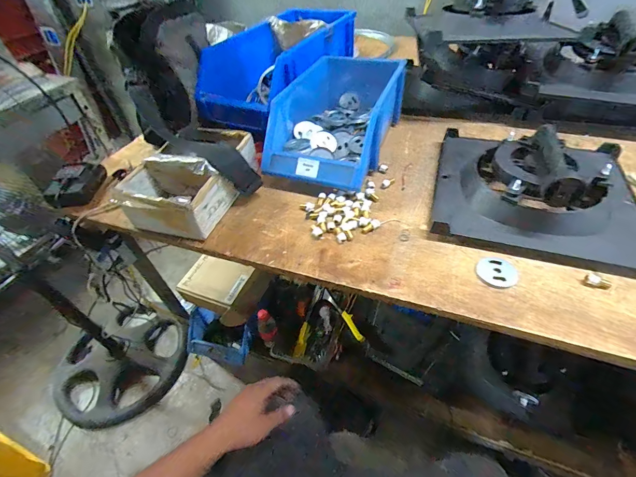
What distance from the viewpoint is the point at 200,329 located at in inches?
39.56

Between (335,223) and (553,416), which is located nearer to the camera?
(335,223)

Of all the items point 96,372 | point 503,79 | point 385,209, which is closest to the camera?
point 385,209

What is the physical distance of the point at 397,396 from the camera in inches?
35.21

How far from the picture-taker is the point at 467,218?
0.496 meters

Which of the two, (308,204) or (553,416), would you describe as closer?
(308,204)

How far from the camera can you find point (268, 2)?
1.413 metres

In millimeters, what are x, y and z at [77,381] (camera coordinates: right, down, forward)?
(-943, 562, 1222)

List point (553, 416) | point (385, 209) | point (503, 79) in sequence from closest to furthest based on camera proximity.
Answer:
point (385, 209), point (503, 79), point (553, 416)

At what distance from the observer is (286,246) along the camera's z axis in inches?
19.20

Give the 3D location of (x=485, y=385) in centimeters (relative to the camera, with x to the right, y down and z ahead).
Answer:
(44.2, 38.7, 82.2)

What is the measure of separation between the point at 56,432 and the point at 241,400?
106.3cm

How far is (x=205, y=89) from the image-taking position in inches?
26.51

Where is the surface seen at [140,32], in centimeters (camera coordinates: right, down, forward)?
(-31.5, -36.6, 55.4)

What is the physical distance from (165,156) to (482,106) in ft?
2.256

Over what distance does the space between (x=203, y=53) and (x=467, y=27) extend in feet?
1.799

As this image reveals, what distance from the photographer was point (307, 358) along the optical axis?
969 millimetres

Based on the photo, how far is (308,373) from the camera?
0.948 m

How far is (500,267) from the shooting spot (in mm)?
430

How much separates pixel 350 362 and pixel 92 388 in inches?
39.18

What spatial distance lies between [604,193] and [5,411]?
1943 millimetres

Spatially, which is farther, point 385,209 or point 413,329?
point 413,329

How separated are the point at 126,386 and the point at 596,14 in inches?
75.47
